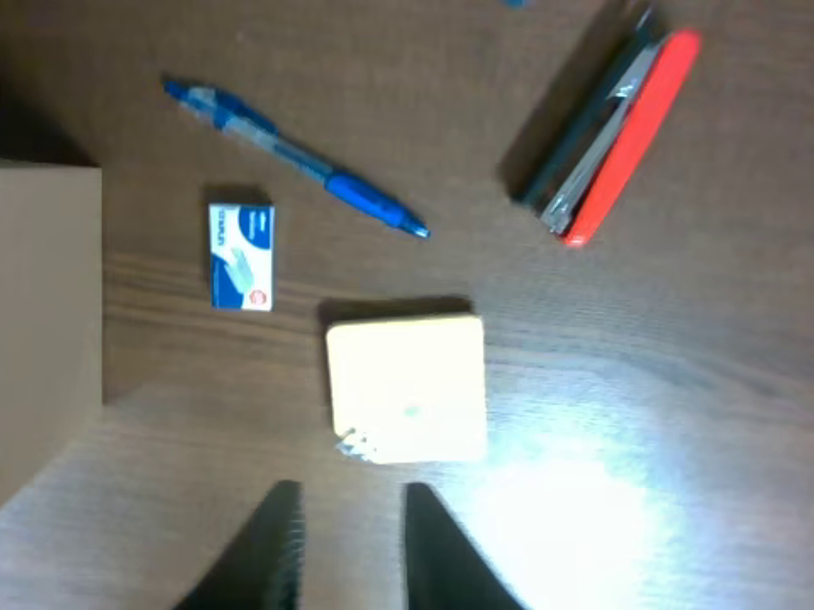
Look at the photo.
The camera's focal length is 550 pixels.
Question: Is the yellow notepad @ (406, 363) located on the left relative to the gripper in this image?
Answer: no

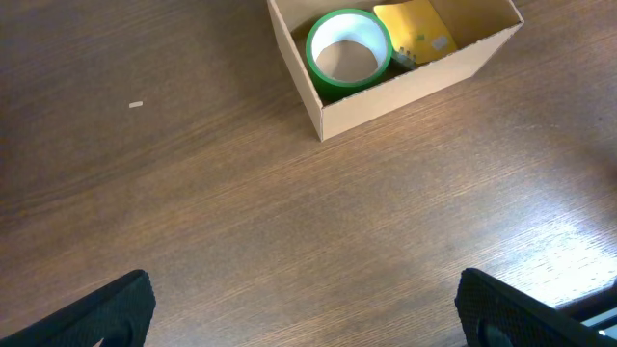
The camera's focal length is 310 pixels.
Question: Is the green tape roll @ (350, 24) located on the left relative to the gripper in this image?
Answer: no

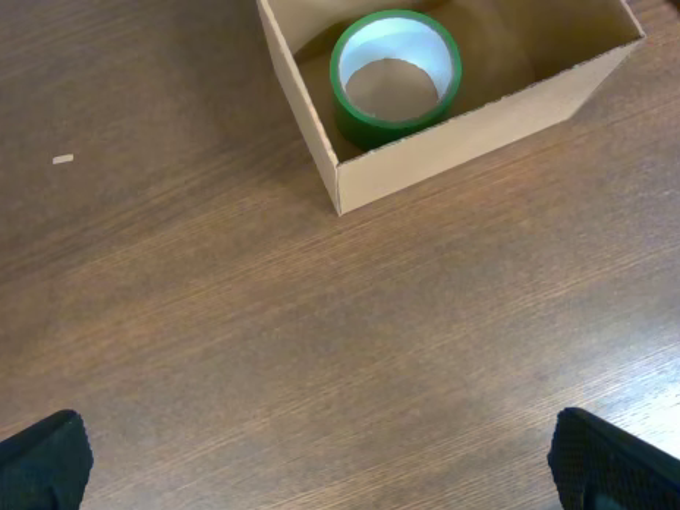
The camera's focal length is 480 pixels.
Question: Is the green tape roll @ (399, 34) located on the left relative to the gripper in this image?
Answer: no

